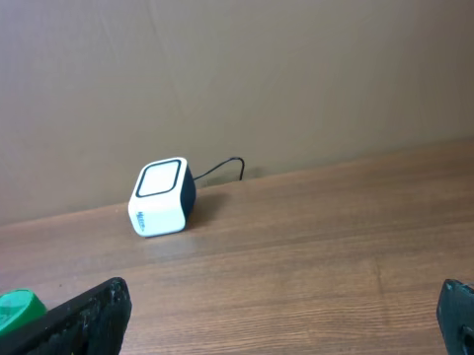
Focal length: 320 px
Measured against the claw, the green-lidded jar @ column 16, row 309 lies left.
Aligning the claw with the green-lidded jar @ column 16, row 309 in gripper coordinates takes 24.6 cm left and 16.0 cm down.
